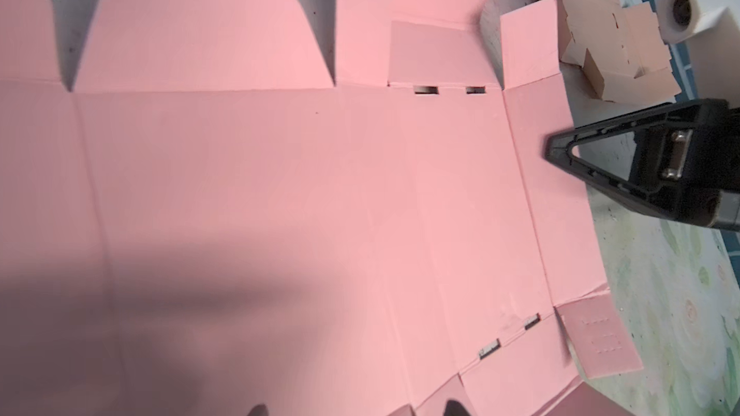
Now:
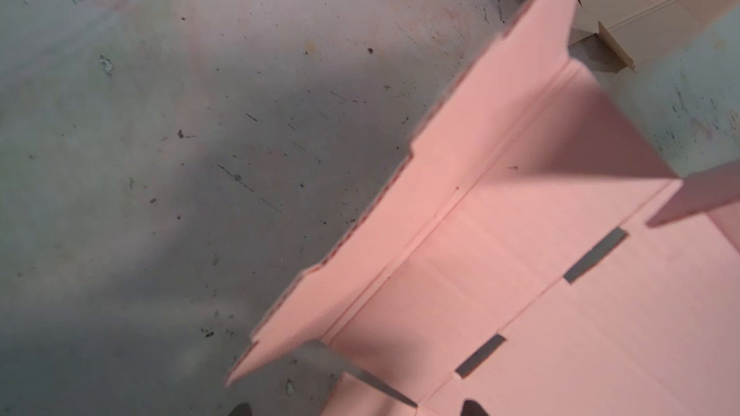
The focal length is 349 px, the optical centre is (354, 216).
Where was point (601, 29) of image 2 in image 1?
[587, 58]
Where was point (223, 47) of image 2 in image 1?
out of view
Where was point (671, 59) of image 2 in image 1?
[625, 112]
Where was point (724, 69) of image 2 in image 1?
hidden
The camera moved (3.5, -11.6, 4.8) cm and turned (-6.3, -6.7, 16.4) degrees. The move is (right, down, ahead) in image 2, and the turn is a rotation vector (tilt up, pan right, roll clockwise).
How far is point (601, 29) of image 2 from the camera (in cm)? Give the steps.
In image 1: (587, 58)
Lens distortion: small, but non-square pixels can throw off triangulation
Estimated depth ≈ 25.3 cm
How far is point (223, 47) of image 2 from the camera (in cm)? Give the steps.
In image 1: out of view, so can't triangulate
Estimated depth ≈ 15.5 cm
